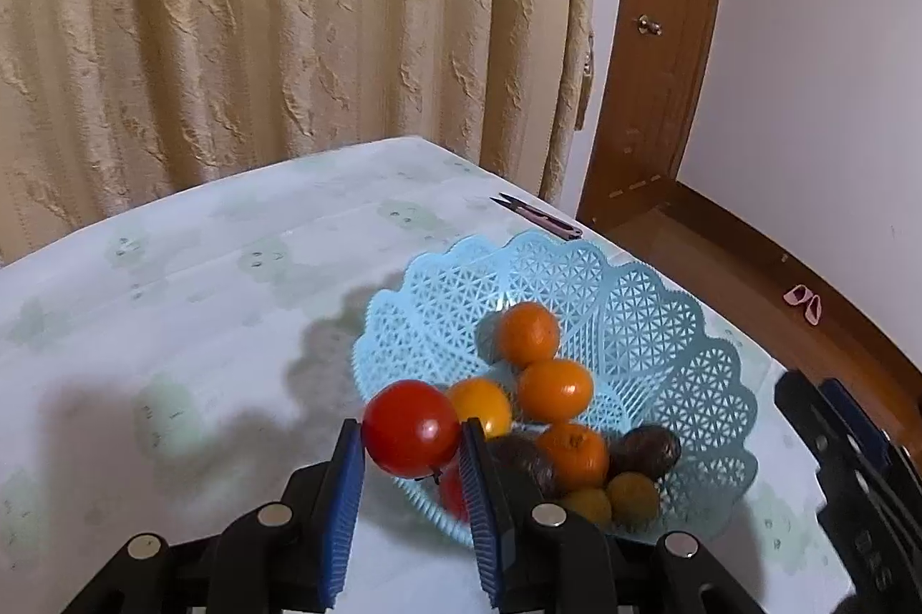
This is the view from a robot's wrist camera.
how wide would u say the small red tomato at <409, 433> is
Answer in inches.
1.0 in.

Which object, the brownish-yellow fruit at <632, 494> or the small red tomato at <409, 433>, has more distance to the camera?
The brownish-yellow fruit.

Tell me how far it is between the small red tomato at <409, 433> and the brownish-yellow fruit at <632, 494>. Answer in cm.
12.4 cm.

